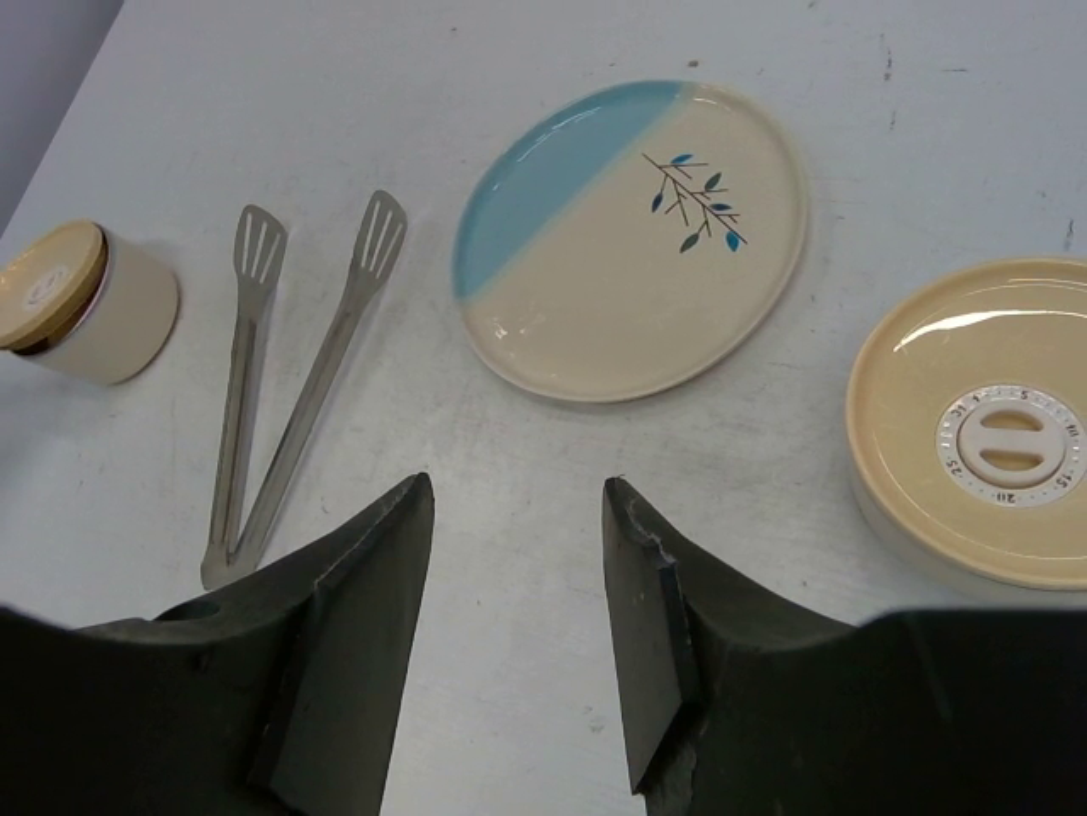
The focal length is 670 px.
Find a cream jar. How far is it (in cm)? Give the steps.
Position in the image: (89, 305)
Edge pixels: (52, 367), (117, 236)
Size in the image = √((117 - 52)² + (367 - 236)²) = 146 px
Actual size ≈ 10.7 cm
Distance = focal length · actual size / size in the image = 670 · 10.7 / 146 = 49.1 cm
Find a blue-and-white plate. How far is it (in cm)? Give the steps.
Position in the image: (629, 242)
Edge pixels: (461, 309), (800, 173)
Size in the image = √((800 - 461)² + (309 - 173)²) = 365 px
Actual size ≈ 20.5 cm
Distance = focal length · actual size / size in the image = 670 · 20.5 / 365 = 37.6 cm
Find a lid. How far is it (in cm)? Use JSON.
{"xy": [968, 383], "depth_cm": 23.2}
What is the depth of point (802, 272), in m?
0.340
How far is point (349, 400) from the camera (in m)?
0.433
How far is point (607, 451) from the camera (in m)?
0.351
